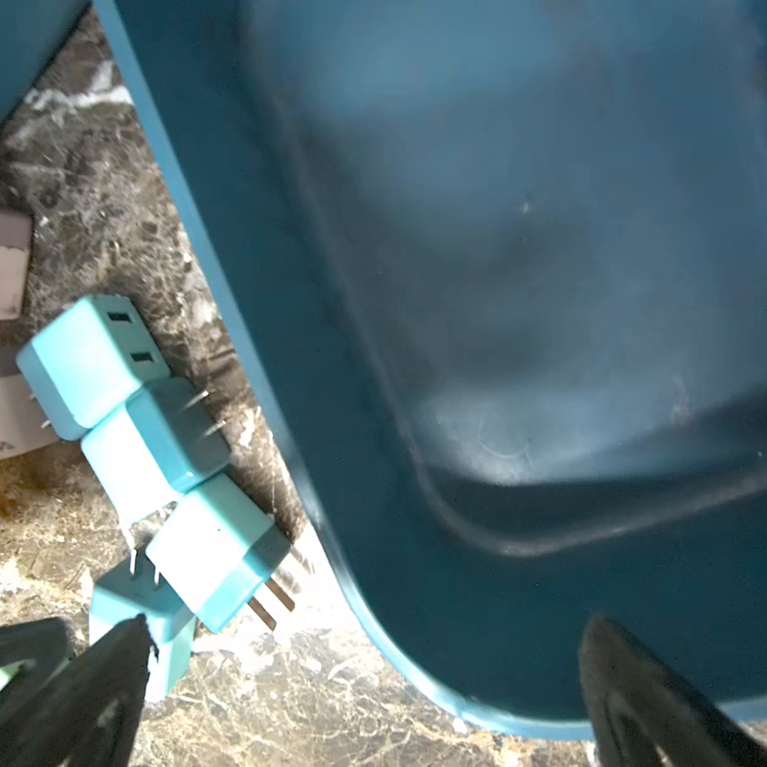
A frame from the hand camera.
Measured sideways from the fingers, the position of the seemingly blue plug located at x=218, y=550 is 5.6 centimetres left.
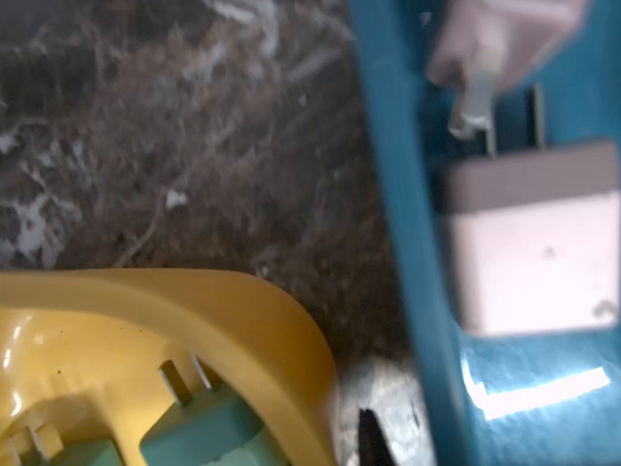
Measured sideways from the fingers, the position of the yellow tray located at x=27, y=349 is 12.7 centimetres left.
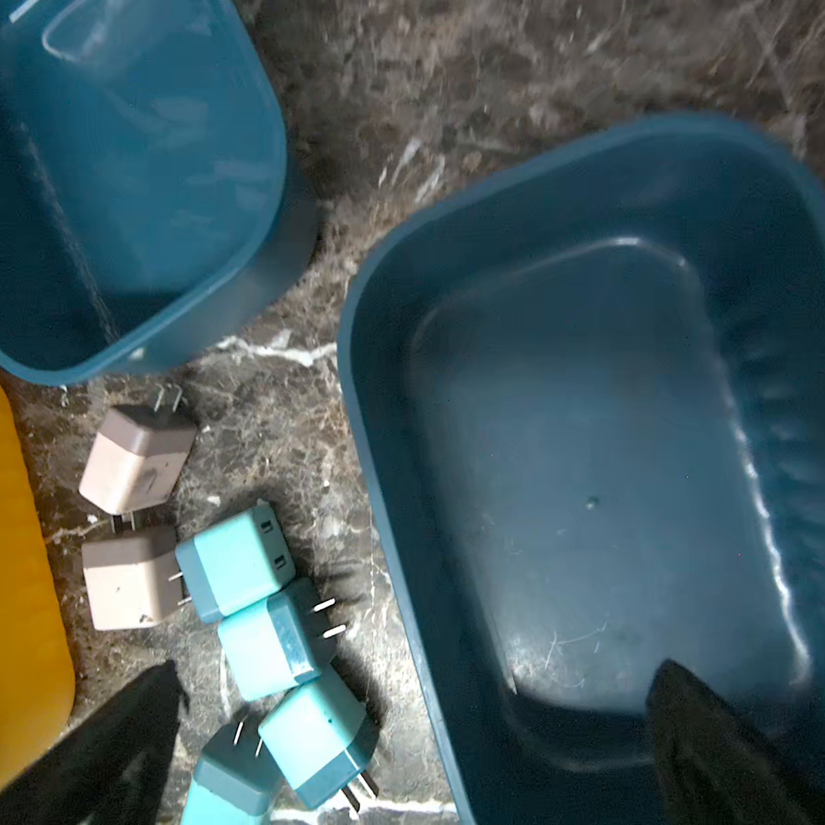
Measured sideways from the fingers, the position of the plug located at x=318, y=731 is 4.2 centimetres left.
